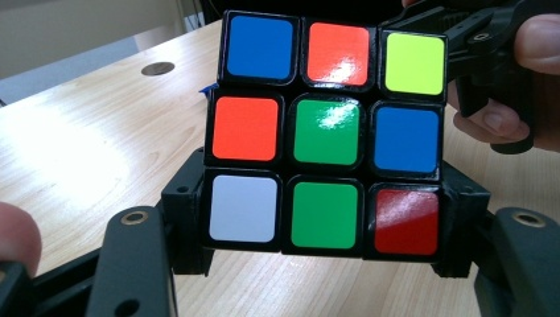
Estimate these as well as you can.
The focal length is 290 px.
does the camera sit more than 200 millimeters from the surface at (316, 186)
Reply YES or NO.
NO
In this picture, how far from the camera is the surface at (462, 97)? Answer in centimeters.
Relative to the camera, the surface at (462, 97) sits at a depth of 17.1 centimeters.
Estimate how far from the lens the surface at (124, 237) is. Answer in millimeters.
Looking through the camera, the surface at (124, 237) is about 65 millimeters away.
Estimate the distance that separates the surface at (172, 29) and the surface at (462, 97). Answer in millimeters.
Measured in 3D, the distance from the surface at (172, 29) to the surface at (462, 97) is 1922 millimeters.
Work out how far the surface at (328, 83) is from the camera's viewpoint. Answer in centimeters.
The range from the camera to the surface at (328, 83) is 7.5 centimeters.
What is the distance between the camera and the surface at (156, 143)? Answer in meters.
In camera coordinates, the surface at (156, 143) has a depth of 0.294 meters.
